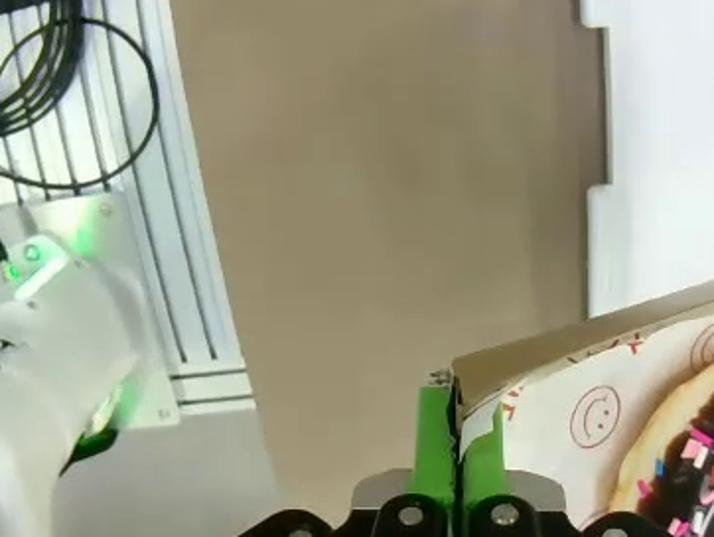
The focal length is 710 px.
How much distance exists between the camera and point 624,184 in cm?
44.3

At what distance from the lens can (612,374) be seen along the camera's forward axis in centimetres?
16.4

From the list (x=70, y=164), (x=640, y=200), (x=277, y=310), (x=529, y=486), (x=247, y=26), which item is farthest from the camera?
(x=70, y=164)

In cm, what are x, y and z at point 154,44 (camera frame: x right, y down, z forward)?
(-16.8, -18.1, 55.4)

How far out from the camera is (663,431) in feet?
0.54

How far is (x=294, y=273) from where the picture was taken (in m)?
0.47

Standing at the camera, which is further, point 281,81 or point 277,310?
point 277,310

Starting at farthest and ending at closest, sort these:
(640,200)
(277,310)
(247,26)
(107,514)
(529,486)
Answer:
(107,514)
(277,310)
(640,200)
(247,26)
(529,486)

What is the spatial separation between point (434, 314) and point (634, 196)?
0.16 meters

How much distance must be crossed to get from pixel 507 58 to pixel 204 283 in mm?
352

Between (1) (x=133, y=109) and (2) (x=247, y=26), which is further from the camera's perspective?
(1) (x=133, y=109)

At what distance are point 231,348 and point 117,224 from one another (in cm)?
15.8

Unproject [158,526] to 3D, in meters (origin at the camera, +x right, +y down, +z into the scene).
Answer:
(-0.455, 0.579, 1.515)

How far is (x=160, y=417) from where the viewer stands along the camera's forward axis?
69.2 centimetres

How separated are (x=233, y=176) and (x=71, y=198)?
234 millimetres

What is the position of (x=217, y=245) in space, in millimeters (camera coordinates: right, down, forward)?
(-92, -15, 468)

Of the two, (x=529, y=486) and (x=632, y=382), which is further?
(x=632, y=382)

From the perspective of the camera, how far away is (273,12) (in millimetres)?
407

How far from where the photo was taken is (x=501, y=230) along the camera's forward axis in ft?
1.52

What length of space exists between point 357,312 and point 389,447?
4.59 inches

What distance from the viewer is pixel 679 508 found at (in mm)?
165

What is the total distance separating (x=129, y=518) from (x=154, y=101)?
1.22m

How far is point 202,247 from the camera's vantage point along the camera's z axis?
0.63 m
